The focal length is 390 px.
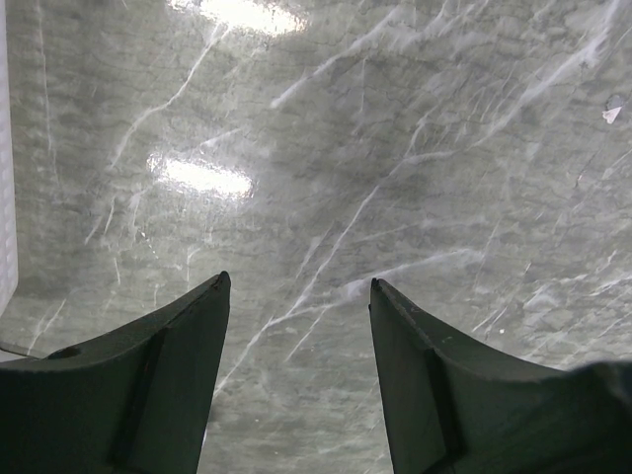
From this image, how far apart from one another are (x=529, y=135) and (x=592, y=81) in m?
0.041

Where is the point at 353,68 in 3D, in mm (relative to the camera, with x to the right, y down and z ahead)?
(21, -93, 208)

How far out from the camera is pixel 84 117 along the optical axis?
215 mm

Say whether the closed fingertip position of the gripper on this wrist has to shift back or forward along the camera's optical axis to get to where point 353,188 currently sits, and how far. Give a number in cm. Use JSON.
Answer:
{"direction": "forward", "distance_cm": 8.8}

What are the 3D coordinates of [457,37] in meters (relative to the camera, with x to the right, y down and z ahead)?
(0.076, -0.107, 0.203)

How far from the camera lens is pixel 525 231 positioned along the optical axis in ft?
0.830

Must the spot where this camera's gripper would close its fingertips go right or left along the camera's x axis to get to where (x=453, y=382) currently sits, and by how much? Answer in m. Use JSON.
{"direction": "right", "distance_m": 0.028}

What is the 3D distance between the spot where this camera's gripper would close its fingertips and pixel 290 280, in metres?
0.116

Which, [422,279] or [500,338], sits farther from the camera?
[500,338]

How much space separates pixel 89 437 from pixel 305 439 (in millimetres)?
308

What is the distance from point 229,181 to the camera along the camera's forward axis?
0.233 meters

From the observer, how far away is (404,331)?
95mm

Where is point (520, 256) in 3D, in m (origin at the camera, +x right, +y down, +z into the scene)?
(0.140, 0.011, 0.261)

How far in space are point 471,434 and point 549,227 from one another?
0.237 m

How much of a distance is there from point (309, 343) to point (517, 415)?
24.8 centimetres

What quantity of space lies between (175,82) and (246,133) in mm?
46

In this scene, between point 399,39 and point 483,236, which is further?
point 483,236

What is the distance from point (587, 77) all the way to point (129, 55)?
0.250m

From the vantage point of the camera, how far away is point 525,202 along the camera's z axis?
244 mm

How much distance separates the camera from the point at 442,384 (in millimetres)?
67

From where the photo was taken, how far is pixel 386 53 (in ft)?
0.674

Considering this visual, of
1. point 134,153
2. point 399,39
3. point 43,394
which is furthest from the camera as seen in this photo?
point 134,153

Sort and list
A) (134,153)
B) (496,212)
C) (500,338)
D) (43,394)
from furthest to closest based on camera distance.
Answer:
(500,338)
(496,212)
(134,153)
(43,394)

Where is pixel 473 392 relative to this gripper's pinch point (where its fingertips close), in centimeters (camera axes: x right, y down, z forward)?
(2.8, 0.4, -9.5)

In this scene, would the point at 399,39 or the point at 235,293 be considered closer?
the point at 399,39

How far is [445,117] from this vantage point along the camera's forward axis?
8.68 inches

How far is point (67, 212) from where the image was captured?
23.9 centimetres
